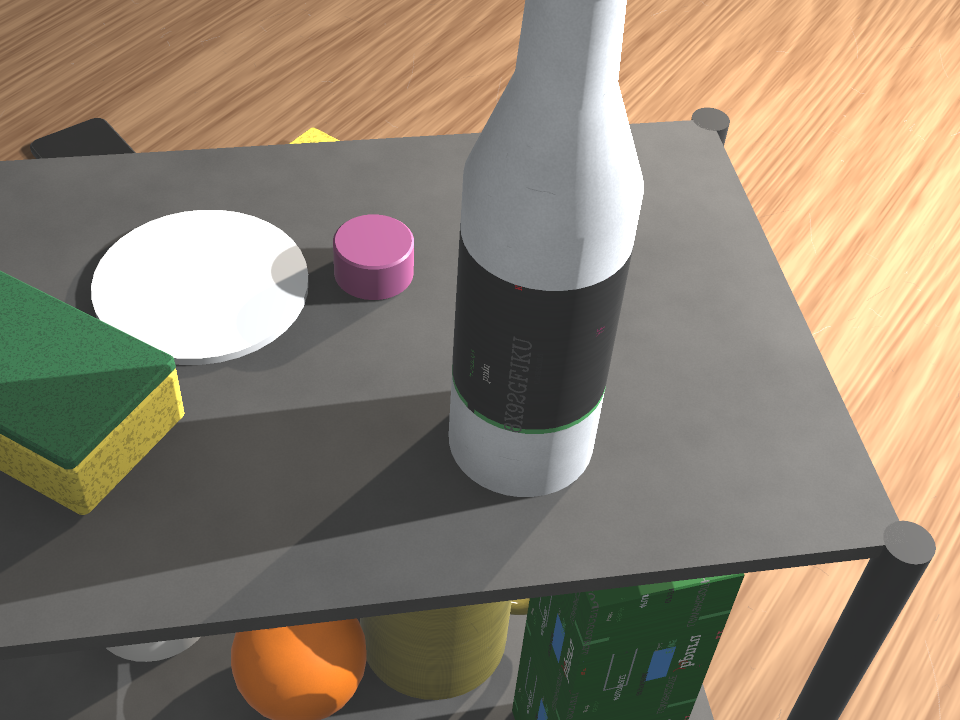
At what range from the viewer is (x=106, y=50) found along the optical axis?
119.5cm

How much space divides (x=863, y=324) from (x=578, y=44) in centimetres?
70.5

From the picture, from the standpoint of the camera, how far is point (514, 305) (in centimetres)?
41.6

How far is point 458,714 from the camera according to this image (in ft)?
2.446

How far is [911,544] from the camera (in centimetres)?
48.8

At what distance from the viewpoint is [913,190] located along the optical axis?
1.119 m

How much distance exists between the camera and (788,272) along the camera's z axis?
1.037 m

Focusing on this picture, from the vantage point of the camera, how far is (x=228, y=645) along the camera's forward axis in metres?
0.768

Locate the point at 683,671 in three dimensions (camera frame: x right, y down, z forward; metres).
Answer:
(0.101, 0.154, 0.616)

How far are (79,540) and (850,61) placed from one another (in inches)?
39.84

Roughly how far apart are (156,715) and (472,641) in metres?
0.195

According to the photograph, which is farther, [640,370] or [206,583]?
[640,370]

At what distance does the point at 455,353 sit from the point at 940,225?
2.478 feet

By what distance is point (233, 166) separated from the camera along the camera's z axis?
62.0 cm

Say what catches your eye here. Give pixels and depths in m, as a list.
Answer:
- cylinder (373,257): 0.551 m

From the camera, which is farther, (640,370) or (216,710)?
(216,710)

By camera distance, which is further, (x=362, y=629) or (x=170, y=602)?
(x=362, y=629)

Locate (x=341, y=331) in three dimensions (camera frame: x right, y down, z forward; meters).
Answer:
(-0.061, -0.013, 0.549)
